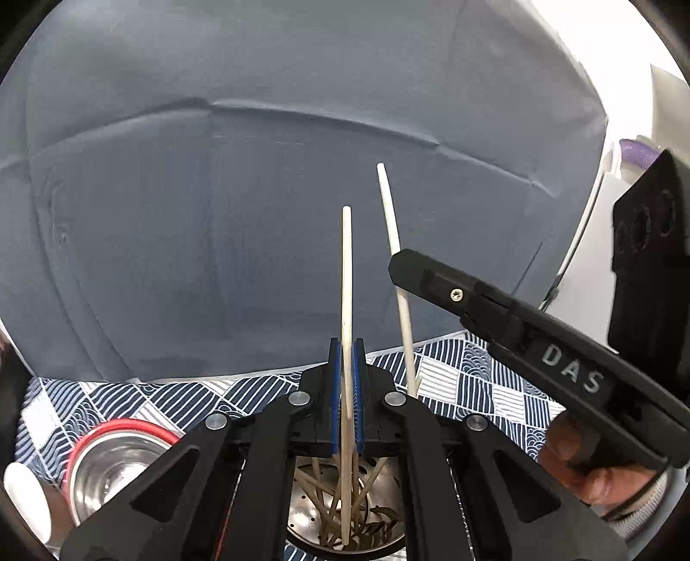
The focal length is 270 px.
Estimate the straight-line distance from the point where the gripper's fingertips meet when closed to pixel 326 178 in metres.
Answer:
0.147

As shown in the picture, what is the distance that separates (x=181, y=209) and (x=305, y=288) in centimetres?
14.6

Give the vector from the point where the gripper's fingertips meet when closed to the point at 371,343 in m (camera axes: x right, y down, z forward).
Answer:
(0.042, 0.058, 0.257)

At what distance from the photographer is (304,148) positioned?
0.189 metres

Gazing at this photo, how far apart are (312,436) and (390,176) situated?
226 millimetres

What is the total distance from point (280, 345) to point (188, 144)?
0.807ft

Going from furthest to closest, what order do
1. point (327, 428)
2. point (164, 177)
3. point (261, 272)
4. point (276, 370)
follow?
point (276, 370) > point (261, 272) > point (164, 177) > point (327, 428)

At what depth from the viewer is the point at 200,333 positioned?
25.8 centimetres

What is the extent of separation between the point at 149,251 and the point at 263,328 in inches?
5.96

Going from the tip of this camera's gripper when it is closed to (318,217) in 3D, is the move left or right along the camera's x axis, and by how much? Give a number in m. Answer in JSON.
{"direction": "left", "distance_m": 0.022}

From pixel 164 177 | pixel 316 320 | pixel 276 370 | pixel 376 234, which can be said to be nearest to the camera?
pixel 164 177

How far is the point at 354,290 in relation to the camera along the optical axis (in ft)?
1.001

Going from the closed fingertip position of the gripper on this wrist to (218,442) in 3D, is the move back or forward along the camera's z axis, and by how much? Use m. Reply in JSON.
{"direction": "back", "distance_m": 0.075}

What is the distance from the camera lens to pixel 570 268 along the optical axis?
1.909 feet

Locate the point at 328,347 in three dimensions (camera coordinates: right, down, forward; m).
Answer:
(-0.021, 0.090, 0.352)

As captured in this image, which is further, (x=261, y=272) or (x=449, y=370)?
(x=449, y=370)

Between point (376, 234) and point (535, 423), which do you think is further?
point (535, 423)

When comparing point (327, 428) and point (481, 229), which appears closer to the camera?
point (327, 428)

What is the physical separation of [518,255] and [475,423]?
1.499 ft

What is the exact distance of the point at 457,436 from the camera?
2.49 inches

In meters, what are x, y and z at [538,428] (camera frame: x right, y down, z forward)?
(0.339, 0.256, 0.315)

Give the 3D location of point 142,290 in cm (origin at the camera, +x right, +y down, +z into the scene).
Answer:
(-19.3, 0.8, 20.0)

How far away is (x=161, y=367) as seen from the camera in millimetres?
264

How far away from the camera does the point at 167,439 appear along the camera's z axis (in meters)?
0.178

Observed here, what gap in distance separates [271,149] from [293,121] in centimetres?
2.7

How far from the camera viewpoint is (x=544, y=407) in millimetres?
353

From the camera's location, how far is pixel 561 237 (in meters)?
0.456
